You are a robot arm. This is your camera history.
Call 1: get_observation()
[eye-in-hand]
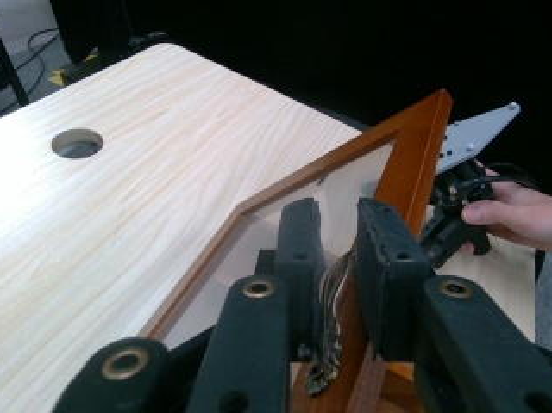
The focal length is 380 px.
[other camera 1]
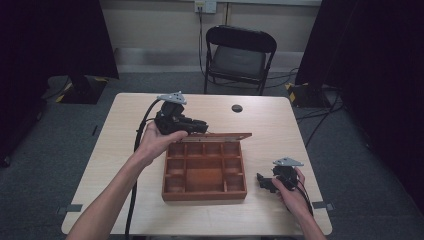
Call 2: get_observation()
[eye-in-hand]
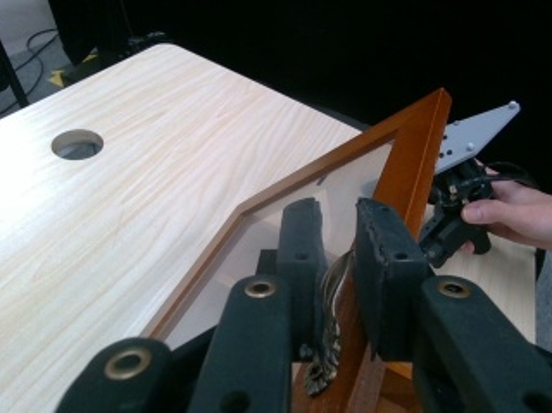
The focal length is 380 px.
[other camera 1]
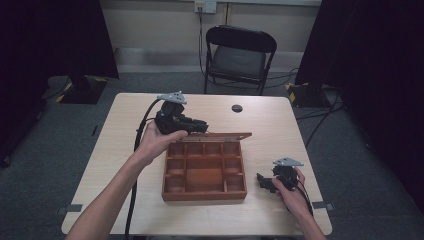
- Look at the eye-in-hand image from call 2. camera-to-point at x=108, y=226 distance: 36 cm
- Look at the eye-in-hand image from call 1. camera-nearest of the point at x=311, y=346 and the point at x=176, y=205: The point at x=311, y=346
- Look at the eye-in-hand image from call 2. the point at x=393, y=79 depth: 76 cm
